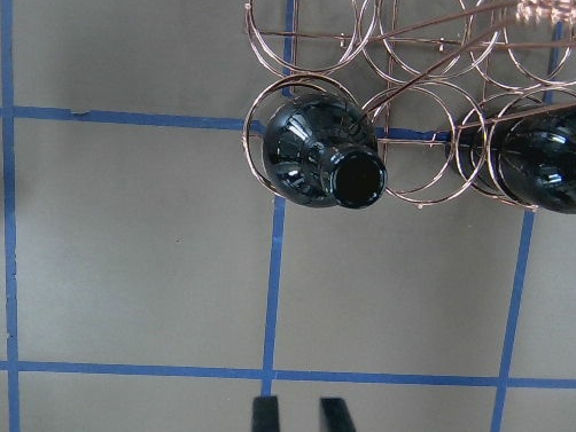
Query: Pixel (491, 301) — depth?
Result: 52.2 cm.
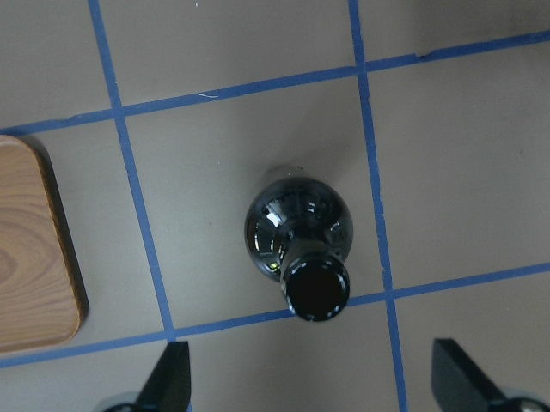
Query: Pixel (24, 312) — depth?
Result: 41.9 cm.
